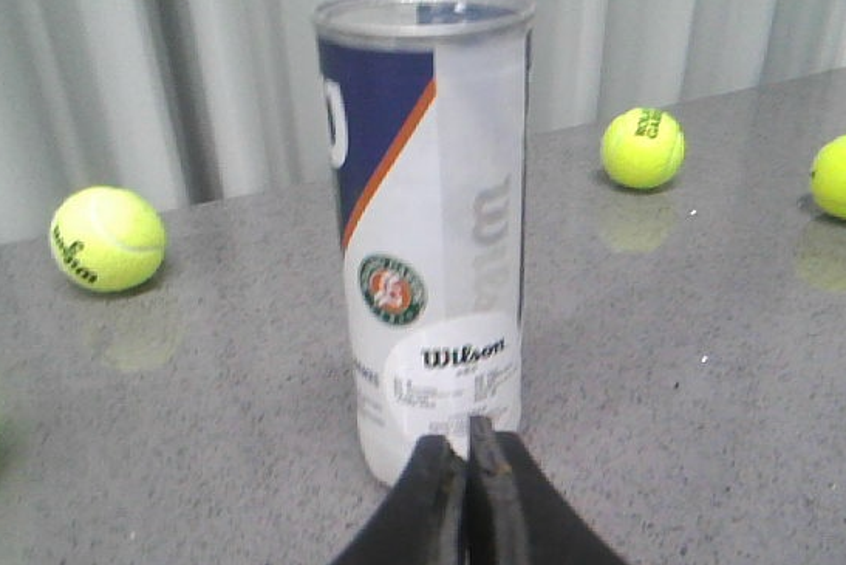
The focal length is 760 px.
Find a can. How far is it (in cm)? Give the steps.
Pixel: (427, 229)
Edges: (340, 240), (523, 221)
Span in the image = √((523 − 340)² + (240 − 221)²) = 184 px
Physical span ≈ 6.9 cm
Distance from the camera = focal length × physical span ÷ span in the image = 760 × 6.9 ÷ 184 = 28.5 cm
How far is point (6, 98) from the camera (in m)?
0.547
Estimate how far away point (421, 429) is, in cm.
31.3
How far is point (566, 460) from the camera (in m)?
0.359
